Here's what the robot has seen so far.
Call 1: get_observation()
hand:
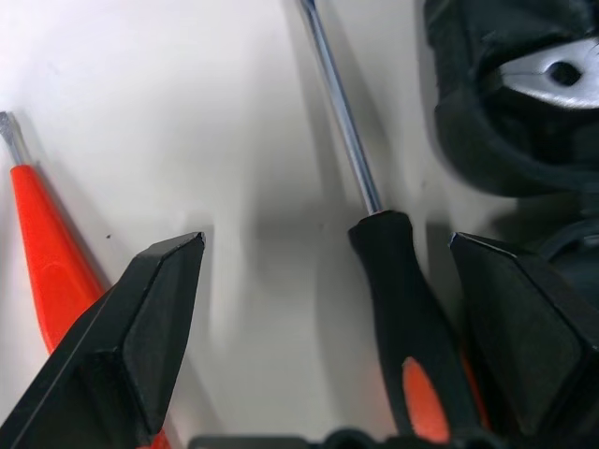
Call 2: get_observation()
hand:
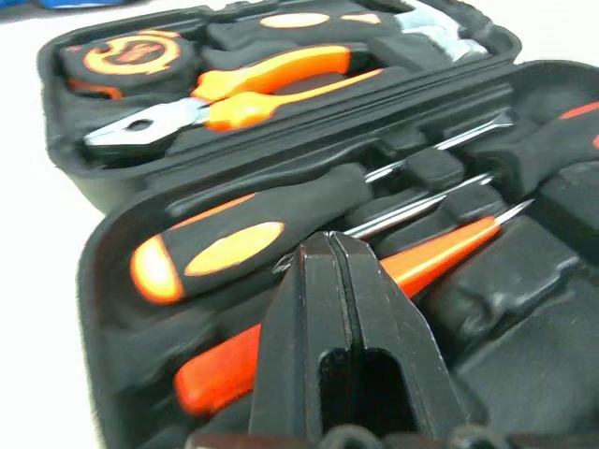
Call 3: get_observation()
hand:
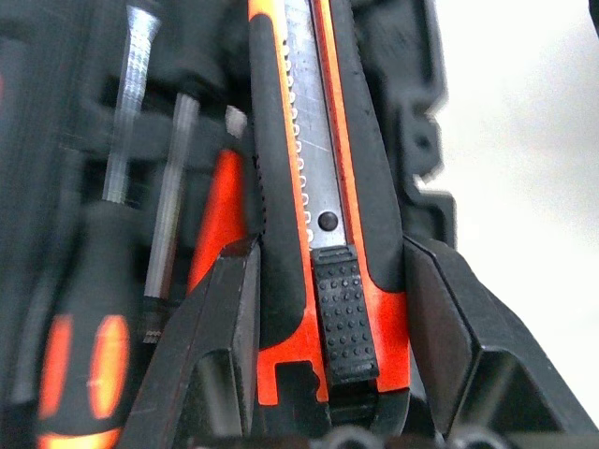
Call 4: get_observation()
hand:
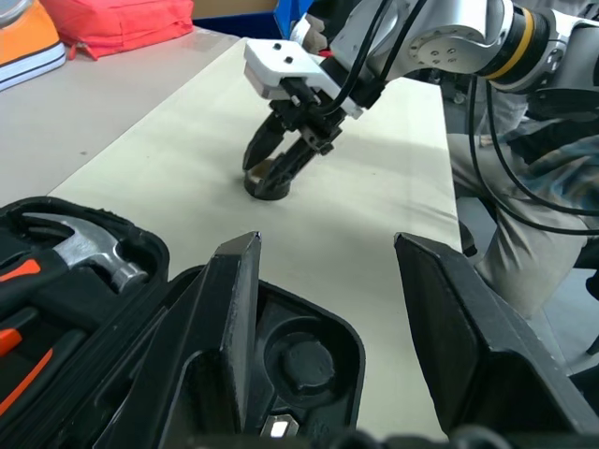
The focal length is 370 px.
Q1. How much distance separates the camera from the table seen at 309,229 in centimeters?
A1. 34.4 centimetres.

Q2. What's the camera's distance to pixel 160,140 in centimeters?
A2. 40.8 centimetres.

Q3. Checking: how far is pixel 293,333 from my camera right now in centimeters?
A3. 23.9 centimetres.

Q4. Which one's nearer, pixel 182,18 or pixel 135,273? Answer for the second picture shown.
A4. Pixel 135,273.

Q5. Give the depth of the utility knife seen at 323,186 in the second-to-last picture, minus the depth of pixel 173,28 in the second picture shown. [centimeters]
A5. -9.6 centimetres.

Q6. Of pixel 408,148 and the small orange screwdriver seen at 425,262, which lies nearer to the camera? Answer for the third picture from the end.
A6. The small orange screwdriver seen at 425,262.

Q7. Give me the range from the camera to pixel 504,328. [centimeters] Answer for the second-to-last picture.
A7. 6.3 centimetres.

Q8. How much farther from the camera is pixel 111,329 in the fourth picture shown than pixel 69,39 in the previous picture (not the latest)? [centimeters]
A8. 7.7 centimetres.

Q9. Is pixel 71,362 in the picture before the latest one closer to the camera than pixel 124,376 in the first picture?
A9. No.

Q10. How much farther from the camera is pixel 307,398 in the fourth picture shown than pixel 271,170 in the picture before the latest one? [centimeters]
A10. 11.0 centimetres.

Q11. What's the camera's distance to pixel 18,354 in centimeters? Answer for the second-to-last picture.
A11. 10.9 centimetres.

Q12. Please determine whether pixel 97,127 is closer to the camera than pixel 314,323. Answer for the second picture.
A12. No.

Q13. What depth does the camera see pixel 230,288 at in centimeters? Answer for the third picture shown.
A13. 7.3 centimetres.

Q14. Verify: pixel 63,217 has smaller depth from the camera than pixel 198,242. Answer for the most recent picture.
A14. Yes.

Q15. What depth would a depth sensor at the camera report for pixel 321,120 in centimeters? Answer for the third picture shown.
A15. 10.8 centimetres.

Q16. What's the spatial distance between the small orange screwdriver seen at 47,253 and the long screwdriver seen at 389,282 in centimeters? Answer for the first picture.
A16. 9.2 centimetres.

